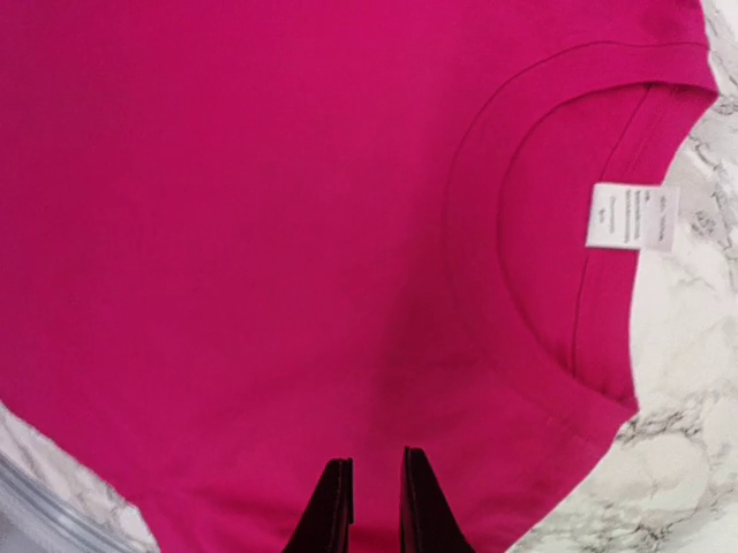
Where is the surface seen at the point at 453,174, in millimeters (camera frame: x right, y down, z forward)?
(37, -39, 150)

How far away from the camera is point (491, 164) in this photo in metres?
0.14

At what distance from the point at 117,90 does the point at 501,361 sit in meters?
0.23

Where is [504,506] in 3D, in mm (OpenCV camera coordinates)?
(71, 114, 163)

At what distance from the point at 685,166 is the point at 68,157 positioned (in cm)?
31.9

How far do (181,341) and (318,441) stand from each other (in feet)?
0.27

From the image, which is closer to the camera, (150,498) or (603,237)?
(603,237)

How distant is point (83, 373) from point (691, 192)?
0.34m

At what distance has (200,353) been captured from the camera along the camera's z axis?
18.3 cm

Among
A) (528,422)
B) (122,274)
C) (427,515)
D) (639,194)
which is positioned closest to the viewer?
(427,515)

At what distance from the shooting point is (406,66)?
145 mm

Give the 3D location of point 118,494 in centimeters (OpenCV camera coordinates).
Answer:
(-17.1, 15.7, 21.6)

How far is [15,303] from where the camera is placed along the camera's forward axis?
207mm

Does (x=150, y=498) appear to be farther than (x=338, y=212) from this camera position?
Yes

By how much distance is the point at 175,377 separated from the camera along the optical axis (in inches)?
7.38

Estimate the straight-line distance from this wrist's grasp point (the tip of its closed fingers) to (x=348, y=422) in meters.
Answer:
0.08

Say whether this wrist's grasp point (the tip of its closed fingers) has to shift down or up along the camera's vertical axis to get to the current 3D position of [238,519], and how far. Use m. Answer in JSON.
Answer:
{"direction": "down", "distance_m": 0.091}

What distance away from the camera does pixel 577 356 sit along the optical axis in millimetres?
151

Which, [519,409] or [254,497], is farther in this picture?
[254,497]

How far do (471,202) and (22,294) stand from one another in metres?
0.28

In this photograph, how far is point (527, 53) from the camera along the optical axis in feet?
0.44

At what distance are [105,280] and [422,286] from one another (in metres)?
0.17

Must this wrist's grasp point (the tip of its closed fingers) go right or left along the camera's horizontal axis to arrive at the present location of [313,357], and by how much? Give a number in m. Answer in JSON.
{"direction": "left", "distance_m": 0.022}

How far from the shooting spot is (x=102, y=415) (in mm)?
203

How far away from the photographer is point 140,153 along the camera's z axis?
0.17 m

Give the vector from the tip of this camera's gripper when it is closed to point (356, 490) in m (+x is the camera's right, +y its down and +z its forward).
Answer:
(-0.003, 0.055, 0.084)

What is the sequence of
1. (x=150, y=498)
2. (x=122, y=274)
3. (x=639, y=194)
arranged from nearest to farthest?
(x=639, y=194) → (x=122, y=274) → (x=150, y=498)
